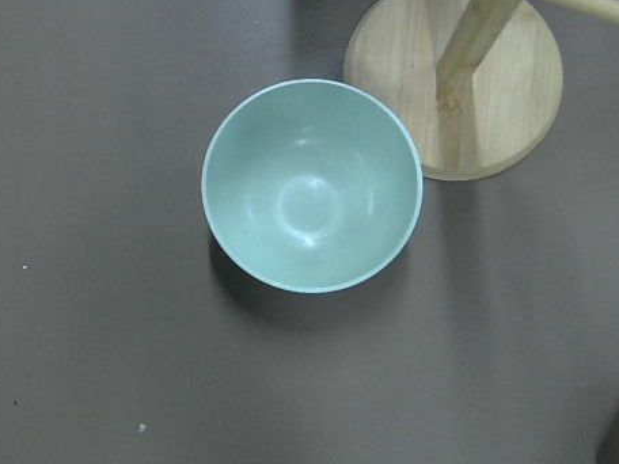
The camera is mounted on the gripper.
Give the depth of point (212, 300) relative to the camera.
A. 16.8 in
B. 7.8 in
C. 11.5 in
A.
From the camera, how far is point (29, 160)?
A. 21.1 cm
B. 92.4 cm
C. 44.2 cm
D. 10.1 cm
C.
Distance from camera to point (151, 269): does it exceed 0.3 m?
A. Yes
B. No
A.
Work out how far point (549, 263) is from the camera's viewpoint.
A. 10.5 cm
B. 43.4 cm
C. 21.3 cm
B.
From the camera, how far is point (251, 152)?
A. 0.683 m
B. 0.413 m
B.
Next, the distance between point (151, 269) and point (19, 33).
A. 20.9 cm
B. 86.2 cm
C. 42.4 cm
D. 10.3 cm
A.
